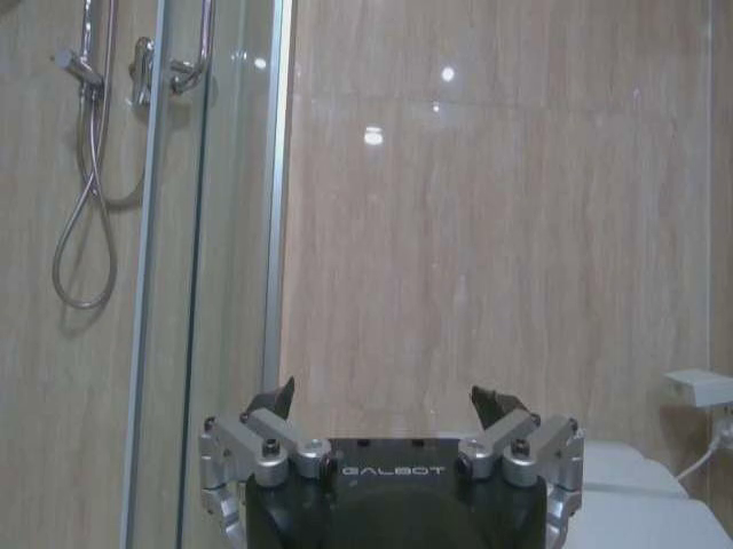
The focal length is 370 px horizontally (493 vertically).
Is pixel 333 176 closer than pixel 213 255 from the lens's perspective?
No

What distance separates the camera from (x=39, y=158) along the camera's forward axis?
93.3cm

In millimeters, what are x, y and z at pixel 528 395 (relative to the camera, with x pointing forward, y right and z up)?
(852, 375, -202)

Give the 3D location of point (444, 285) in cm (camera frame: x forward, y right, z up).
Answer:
(88.5, 18.7, -1.1)

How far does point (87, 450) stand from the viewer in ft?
2.842

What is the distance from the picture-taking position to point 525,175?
3.011 ft

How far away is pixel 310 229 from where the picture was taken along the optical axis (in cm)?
90.1

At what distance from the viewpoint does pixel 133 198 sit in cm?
91.2

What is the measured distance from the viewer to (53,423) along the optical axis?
2.866 feet

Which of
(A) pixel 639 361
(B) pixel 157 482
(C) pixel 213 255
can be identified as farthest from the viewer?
(A) pixel 639 361

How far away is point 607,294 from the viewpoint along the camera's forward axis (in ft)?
2.860

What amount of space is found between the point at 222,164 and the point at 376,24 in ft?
1.857

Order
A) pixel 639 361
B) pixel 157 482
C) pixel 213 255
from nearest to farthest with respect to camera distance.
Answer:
pixel 157 482 → pixel 213 255 → pixel 639 361

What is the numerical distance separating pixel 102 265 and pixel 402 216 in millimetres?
737

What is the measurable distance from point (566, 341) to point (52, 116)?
1.340m

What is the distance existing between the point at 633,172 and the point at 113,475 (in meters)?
1.356

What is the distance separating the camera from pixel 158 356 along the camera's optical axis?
0.450 m

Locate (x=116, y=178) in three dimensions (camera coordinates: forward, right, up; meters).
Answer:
(0.920, -0.622, 0.187)

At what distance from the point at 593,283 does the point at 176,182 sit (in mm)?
890

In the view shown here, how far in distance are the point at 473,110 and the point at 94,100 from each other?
932 millimetres

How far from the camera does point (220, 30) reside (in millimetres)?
604

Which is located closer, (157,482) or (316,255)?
(157,482)

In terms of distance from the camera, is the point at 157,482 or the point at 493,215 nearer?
the point at 157,482
